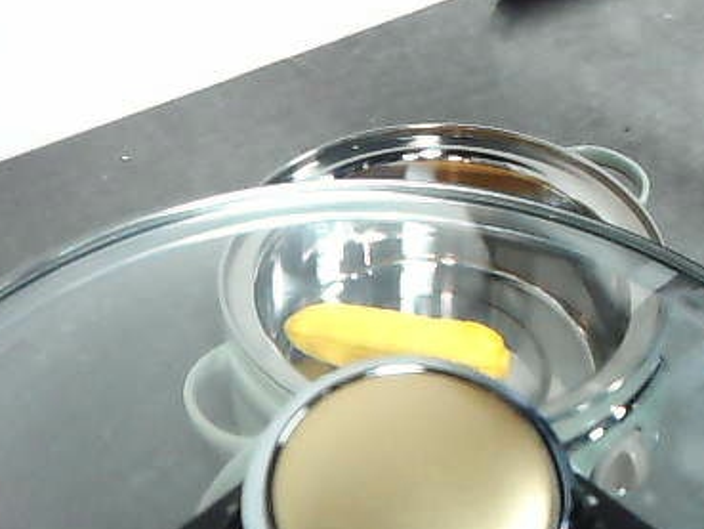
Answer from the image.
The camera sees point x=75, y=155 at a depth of seven hundred eighty-eight millimetres.
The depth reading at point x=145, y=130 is eight hundred eleven millimetres.
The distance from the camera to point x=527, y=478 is one hundred seven millimetres.
